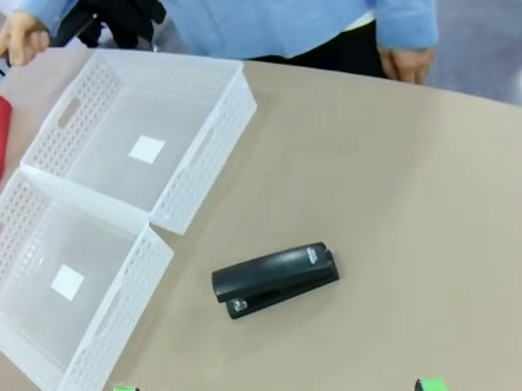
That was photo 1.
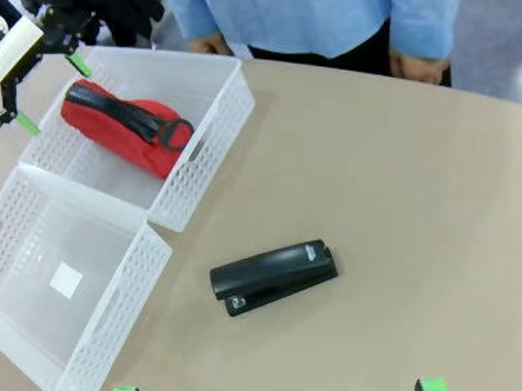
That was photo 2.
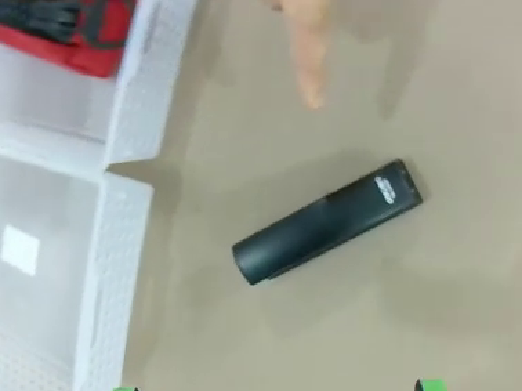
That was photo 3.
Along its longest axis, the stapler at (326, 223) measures 116 mm.
